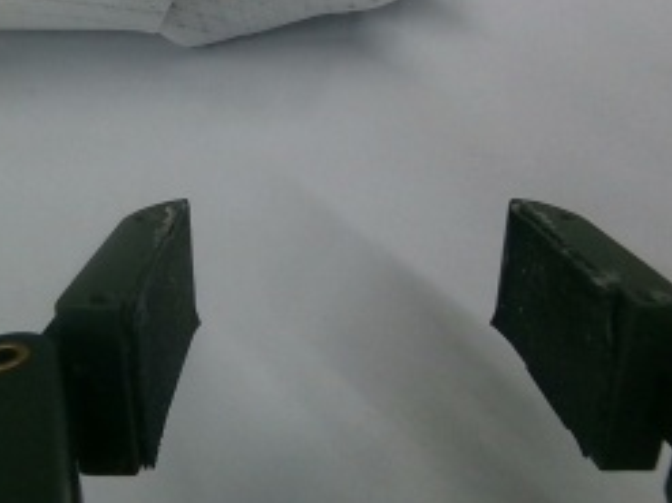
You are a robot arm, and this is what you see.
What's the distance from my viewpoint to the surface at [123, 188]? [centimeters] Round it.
16 centimeters
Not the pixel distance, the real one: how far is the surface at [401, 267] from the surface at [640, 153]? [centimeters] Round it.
7 centimeters
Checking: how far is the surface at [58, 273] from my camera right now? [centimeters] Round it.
15 centimeters
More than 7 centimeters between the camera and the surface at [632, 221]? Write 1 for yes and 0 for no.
1
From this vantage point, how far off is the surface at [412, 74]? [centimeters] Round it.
16 centimeters
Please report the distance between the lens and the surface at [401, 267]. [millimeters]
141 millimeters
